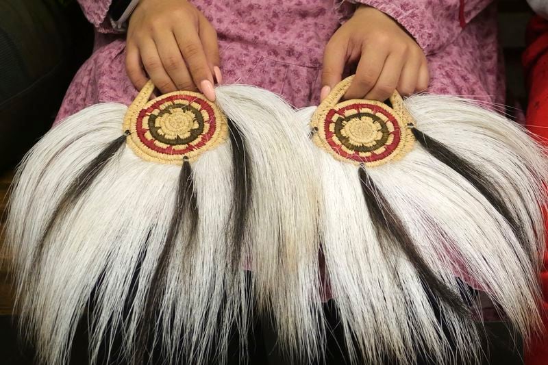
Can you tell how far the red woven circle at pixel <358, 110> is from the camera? about 61.6 centimetres
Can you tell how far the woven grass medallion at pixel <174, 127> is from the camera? about 60.4 centimetres
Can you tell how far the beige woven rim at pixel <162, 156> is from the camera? about 58.9 centimetres
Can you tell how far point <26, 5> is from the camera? about 77.1 centimetres
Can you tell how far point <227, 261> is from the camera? about 53.5 centimetres
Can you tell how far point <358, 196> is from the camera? about 55.9 centimetres
